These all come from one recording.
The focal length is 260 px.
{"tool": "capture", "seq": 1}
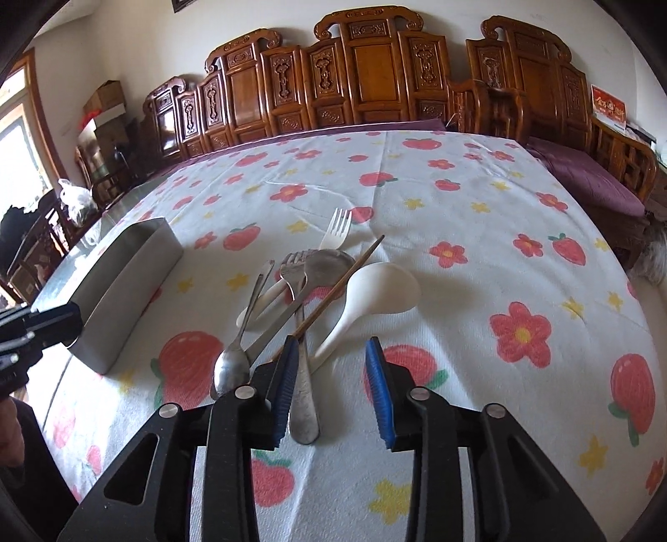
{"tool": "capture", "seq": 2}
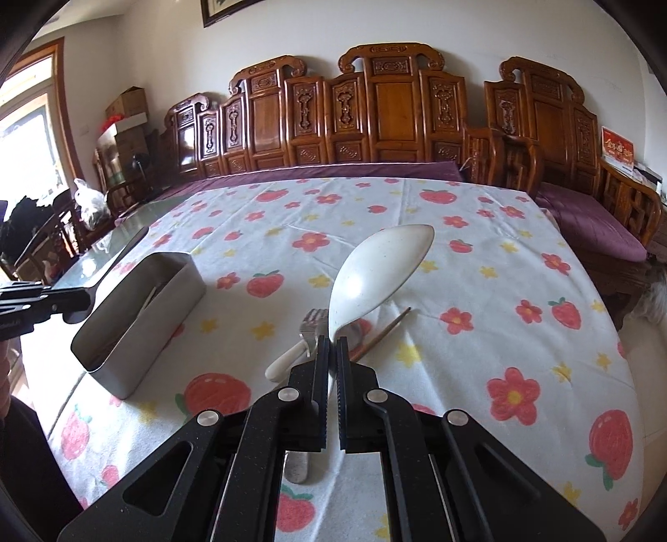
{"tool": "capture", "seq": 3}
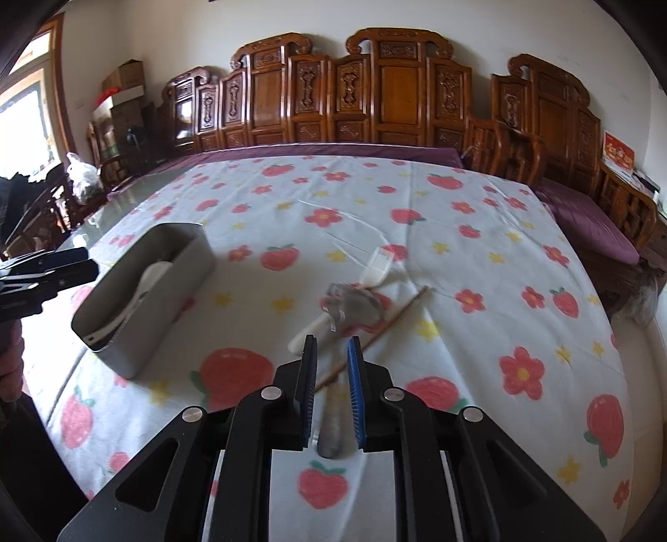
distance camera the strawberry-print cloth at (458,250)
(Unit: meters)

0.308

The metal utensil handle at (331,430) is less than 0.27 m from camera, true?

Yes.

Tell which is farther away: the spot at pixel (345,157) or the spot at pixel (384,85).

spot at pixel (384,85)

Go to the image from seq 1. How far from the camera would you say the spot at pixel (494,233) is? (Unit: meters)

0.224

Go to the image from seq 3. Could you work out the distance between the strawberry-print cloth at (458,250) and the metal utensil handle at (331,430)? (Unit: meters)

0.264

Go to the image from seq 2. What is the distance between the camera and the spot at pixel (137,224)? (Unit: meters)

0.678

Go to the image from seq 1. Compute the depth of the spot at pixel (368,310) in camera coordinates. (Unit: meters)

0.168

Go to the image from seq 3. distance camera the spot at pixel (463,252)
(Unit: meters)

0.306

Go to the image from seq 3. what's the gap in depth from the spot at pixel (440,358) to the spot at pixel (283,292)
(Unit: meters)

0.070

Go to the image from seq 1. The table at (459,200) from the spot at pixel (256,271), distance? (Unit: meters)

0.245

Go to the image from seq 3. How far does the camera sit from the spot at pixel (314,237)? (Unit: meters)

0.345

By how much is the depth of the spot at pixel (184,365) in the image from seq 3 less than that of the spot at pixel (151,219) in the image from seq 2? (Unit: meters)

0.469

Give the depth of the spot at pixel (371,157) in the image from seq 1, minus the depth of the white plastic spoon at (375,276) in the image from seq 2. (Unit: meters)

0.286

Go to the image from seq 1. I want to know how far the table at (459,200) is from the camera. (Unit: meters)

0.273

